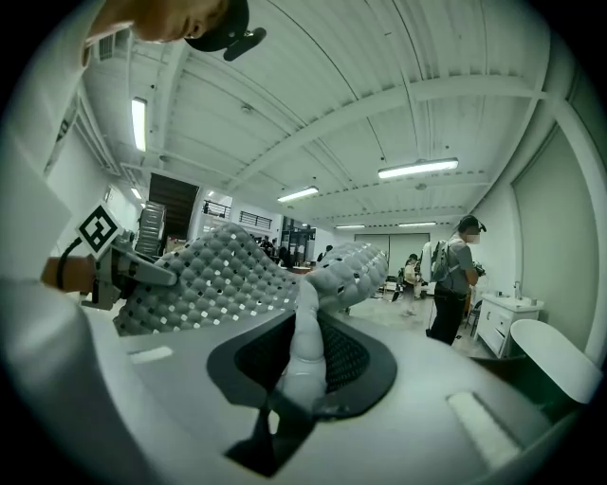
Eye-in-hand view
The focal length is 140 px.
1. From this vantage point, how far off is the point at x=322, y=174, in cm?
257.7cm
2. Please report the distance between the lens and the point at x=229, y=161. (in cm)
234.9cm
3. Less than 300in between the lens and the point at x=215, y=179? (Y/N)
Y
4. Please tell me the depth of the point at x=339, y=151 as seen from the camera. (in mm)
1894mm
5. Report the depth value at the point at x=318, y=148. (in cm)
191.0cm
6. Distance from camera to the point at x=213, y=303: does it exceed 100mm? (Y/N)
Y
